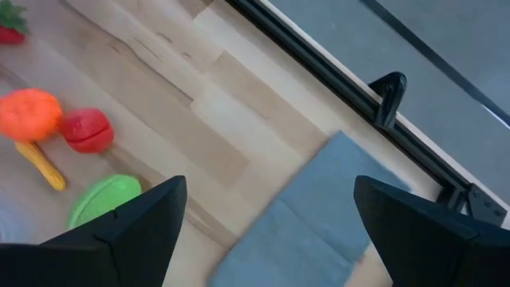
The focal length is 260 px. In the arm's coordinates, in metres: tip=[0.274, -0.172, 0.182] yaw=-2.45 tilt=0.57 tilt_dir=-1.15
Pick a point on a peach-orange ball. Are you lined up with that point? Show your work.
Peach-orange ball: at (30, 111)
Going straight down, the gripper lands at: (236, 190)
Error right in the image ≈ -0.194 m
Error up in the image ≈ 0.070 m
Image right, in the arm's axes = (cos(yaw), sin(yaw)) = (cos(-2.45), sin(-2.45)) = (-0.770, -0.638)
Image up, in the arm's axes = (-sin(yaw), cos(yaw)) = (0.638, -0.770)
Move = error right * image right + error up * image up = -0.194 * (-0.770, -0.638) + 0.070 * (0.638, -0.770) = (0.194, 0.070) m
Target = tip + move = (0.274, -0.172) + (0.194, 0.070) = (0.468, -0.102) m
Length of the move = sqrt(0.194^2 + 0.070^2) = 0.206 m
Lined up (within 0.02 m)? 0.206 >= 0.02, so no
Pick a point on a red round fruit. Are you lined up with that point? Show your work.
Red round fruit: at (85, 127)
Going straight down, the gripper lands at: (236, 190)
Error right in the image ≈ -0.146 m
Error up in the image ≈ 0.056 m
Image right, in the arm's axes = (cos(yaw), sin(yaw)) = (cos(-2.45), sin(-2.45)) = (-0.770, -0.638)
Image up, in the arm's axes = (-sin(yaw), cos(yaw)) = (0.638, -0.770)
Move = error right * image right + error up * image up = -0.146 * (-0.770, -0.638) + 0.056 * (0.638, -0.770) = (0.148, 0.050) m
Target = tip + move = (0.274, -0.172) + (0.148, 0.050) = (0.422, -0.122) m
Length of the move = sqrt(0.148^2 + 0.050^2) = 0.156 m
Lined up (within 0.02 m)? 0.156 >= 0.02, so no
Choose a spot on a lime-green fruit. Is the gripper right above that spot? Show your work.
Lime-green fruit: at (112, 191)
Going straight down, the gripper lands at: (236, 190)
Error right in the image ≈ -0.116 m
Error up in the image ≈ -0.002 m
Image right, in the arm's axes = (cos(yaw), sin(yaw)) = (cos(-2.45), sin(-2.45)) = (-0.770, -0.638)
Image up, in the arm's axes = (-sin(yaw), cos(yaw)) = (0.638, -0.770)
Move = error right * image right + error up * image up = -0.116 * (-0.770, -0.638) + (-0.002) * (0.638, -0.770) = (0.088, 0.076) m
Target = tip + move = (0.274, -0.172) + (0.088, 0.076) = (0.362, -0.096) m
Length of the move = sqrt(0.088^2 + 0.076^2) = 0.116 m
Lined up (within 0.02 m)? 0.116 >= 0.02, so no
